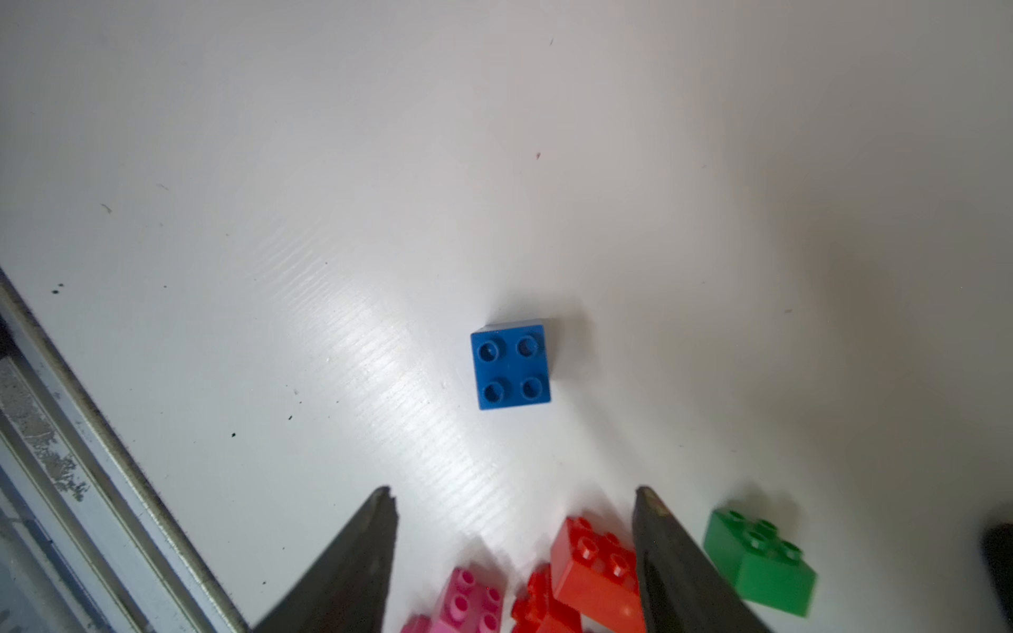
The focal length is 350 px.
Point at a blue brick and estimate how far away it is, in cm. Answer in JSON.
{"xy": [510, 364], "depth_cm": 15.2}
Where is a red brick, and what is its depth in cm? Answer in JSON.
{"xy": [595, 570], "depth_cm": 16.3}
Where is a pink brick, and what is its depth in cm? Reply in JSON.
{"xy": [466, 603], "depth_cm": 17.2}
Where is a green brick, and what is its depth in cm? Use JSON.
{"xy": [758, 559], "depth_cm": 15.6}
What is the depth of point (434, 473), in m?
0.191
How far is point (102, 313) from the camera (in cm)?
19.5
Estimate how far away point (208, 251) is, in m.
0.192
